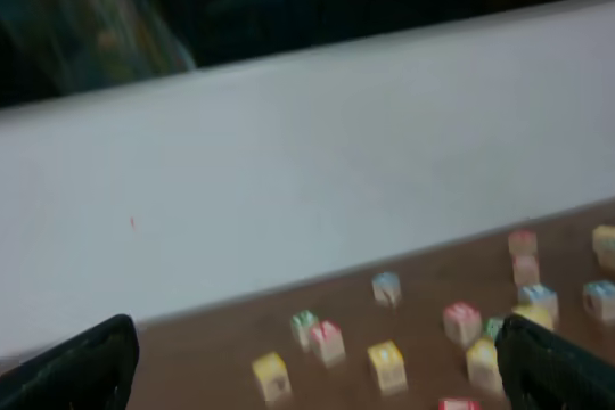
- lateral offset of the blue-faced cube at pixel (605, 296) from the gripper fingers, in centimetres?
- right by 32.1cm
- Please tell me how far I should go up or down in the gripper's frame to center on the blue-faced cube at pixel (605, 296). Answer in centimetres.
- down by 19.5cm
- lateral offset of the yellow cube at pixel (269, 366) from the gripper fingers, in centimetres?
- left by 4.9cm
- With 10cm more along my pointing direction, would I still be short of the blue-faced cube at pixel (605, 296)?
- yes
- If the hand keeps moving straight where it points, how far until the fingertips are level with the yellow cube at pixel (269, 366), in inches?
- 8.5in
